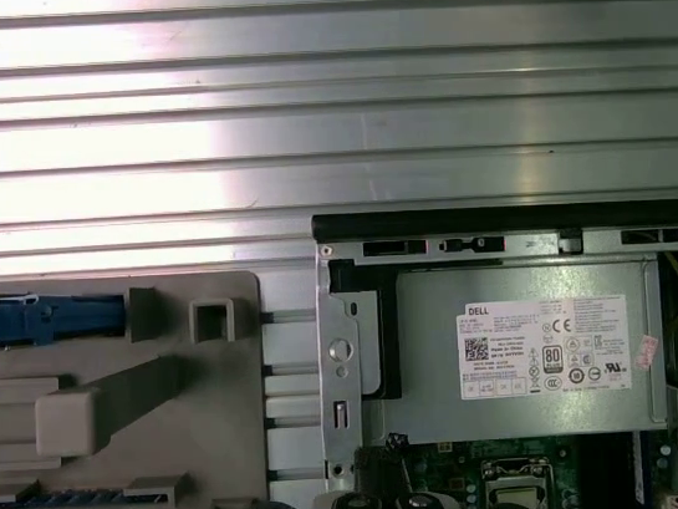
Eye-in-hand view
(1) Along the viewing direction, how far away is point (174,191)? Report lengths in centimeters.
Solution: 38.1 centimeters
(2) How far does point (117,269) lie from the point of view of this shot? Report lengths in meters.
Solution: 0.378 meters
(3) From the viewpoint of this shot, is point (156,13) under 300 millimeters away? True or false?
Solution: False
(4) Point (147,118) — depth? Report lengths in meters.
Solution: 0.385 meters
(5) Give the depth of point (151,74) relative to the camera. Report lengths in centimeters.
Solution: 38.7 centimeters
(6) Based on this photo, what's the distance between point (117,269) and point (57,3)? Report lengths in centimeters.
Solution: 21.2 centimeters
